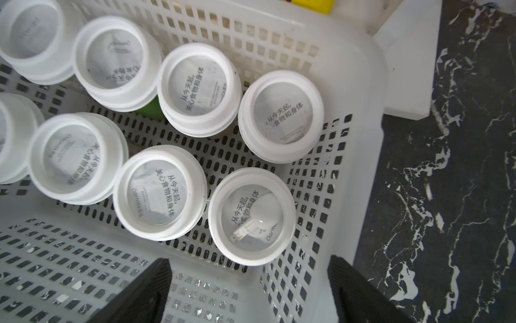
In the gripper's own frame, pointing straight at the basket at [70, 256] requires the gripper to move down.
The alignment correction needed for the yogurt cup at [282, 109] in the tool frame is 0.03 meters right and 0.06 meters up.
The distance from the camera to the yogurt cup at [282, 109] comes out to 0.15 meters.
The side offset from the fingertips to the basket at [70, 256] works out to 0.18 meters left.
